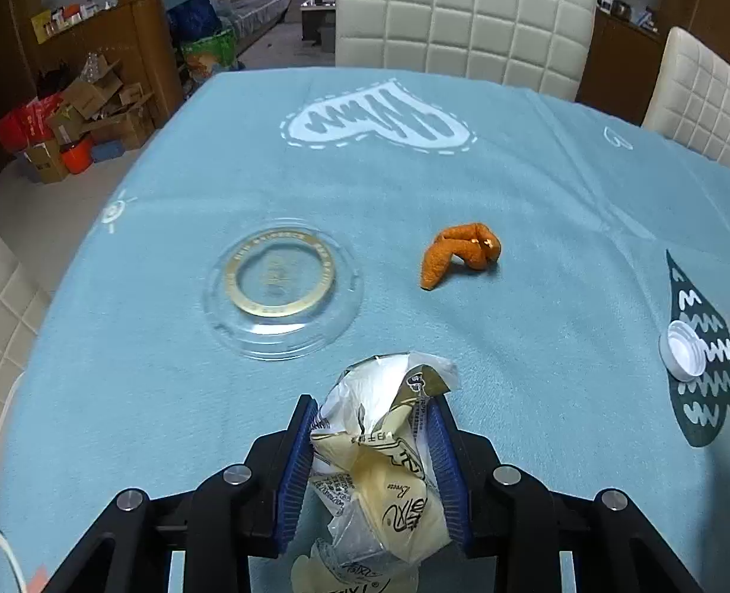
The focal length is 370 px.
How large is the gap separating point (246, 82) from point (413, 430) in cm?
41.9

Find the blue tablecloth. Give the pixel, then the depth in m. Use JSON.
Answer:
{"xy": [522, 190], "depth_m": 0.248}

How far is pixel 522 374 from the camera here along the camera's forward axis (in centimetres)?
16.5

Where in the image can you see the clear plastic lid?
(283, 296)

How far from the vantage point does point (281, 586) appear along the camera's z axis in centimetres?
10.8

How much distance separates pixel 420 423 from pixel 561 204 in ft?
0.722

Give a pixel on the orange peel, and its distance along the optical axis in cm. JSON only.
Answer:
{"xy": [461, 249], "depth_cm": 18.6}

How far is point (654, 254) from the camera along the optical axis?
223 millimetres

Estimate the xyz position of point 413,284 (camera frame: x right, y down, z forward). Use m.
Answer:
(0.026, -0.006, 0.193)

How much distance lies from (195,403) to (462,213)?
190 millimetres

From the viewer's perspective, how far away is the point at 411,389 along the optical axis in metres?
0.102

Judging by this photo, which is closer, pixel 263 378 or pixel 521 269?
pixel 263 378

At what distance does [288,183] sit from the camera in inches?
9.44

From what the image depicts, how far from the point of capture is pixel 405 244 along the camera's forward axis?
0.686 ft

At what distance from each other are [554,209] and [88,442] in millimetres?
327

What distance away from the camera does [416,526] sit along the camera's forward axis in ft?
0.260

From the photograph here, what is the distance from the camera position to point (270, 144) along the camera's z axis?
271 mm

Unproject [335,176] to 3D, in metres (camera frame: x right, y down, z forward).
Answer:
(-0.021, -0.083, 0.245)

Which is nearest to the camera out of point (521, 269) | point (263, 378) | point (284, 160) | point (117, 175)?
point (263, 378)

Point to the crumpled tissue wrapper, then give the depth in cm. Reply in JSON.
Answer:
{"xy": [379, 474], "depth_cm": 8.6}

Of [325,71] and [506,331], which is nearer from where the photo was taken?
[506,331]
